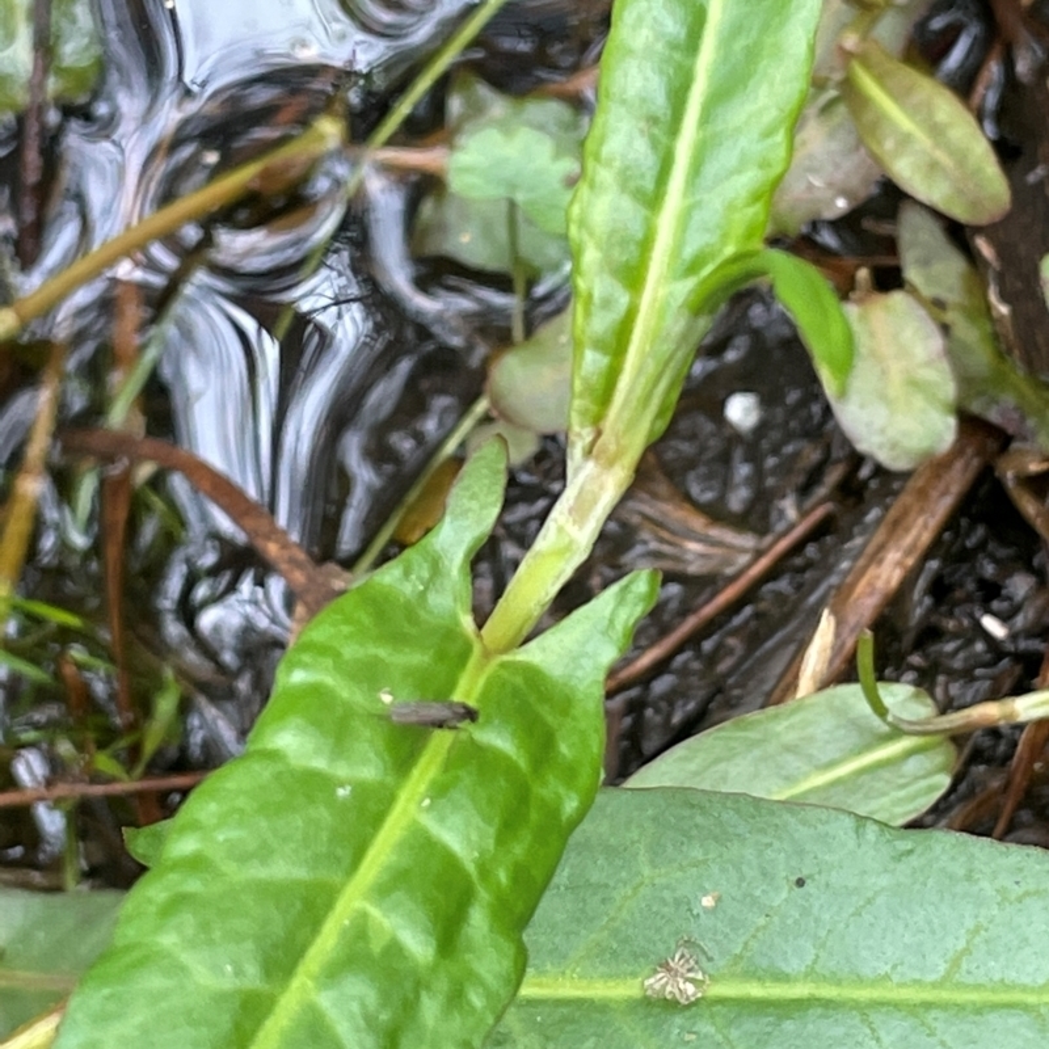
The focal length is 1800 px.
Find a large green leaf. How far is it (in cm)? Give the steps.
Position in the image: (817, 754)
Opposite edges: (628, 780), (956, 754)
Span in pixels = sqrt((956 - 628)^2 + (780 - 754)^2) = 329 px
Real span ≈ 2.2 cm
Depth = focal length * real span / span in pixels = 1800 * 2.2 / 329 = 12.0 cm
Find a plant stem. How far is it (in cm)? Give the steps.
Position in the image: (560, 543)
Opposite edges: (492, 651), (620, 449)
Span in pixels = sqrt((620 - 492)^2 + (651 - 449)^2) = 239 px
Real span ≈ 1.3 cm
Depth = focal length * real span / span in pixels = 1800 * 1.3 / 239 = 9.8 cm
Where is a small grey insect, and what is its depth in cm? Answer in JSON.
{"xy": [433, 713], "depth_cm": 8.8}
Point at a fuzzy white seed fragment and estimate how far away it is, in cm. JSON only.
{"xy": [677, 978], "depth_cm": 10.2}
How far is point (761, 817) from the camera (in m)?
0.105
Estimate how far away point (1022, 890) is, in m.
0.101
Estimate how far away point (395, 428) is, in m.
0.137
